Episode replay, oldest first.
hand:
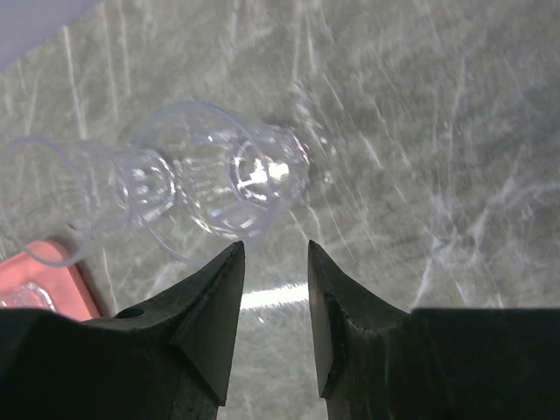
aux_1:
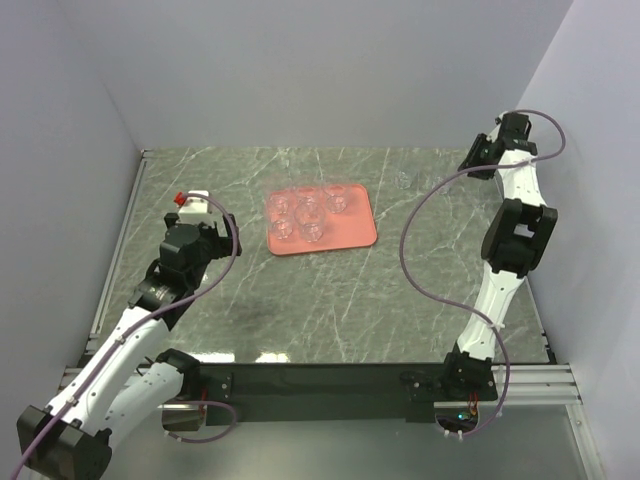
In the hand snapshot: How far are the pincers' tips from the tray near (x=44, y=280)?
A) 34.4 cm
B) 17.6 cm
A
